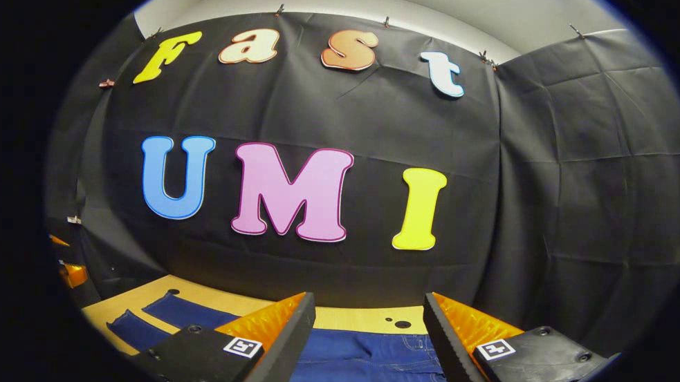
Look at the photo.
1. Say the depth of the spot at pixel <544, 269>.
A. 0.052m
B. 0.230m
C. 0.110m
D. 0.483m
D
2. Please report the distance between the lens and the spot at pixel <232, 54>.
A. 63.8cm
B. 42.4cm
A
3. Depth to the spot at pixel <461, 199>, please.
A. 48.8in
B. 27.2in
B
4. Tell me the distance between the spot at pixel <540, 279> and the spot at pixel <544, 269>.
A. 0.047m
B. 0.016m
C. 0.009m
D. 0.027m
A
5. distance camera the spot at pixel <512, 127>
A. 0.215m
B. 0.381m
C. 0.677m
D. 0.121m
C
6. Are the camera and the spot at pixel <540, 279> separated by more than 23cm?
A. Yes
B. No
A
